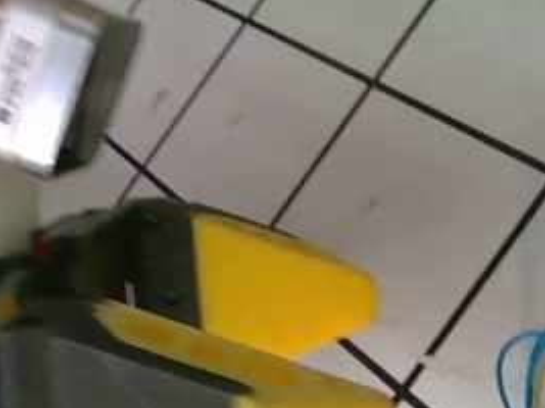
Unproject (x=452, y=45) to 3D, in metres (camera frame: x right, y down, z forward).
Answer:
(0.079, -0.070, 0.357)

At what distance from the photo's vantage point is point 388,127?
360 millimetres

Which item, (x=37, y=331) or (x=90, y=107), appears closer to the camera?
(x=37, y=331)

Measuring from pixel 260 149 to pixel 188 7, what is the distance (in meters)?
0.126

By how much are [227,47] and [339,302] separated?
8.72 inches

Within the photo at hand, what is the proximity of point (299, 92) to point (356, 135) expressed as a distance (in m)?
0.045

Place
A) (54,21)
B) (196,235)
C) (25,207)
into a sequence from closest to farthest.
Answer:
(54,21) → (25,207) → (196,235)

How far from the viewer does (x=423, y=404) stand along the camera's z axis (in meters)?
0.305

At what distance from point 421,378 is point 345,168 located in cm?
10.1

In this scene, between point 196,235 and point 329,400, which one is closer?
point 329,400

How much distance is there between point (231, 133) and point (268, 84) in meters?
0.031

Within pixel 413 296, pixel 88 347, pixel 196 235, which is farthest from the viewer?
pixel 413 296

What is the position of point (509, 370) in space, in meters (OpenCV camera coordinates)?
(0.083, 0.058, 0.292)

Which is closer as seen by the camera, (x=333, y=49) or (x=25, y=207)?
(x=25, y=207)

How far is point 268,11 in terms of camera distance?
433 mm

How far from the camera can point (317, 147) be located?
378 millimetres

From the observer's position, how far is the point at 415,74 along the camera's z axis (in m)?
0.362

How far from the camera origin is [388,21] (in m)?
0.383

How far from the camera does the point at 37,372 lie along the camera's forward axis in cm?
14.5

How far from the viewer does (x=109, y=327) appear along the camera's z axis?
0.152 m

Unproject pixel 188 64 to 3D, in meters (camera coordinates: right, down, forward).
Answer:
(-0.048, -0.079, 0.452)

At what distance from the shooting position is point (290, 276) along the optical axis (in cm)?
25.8

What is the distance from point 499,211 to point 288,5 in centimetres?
17.2
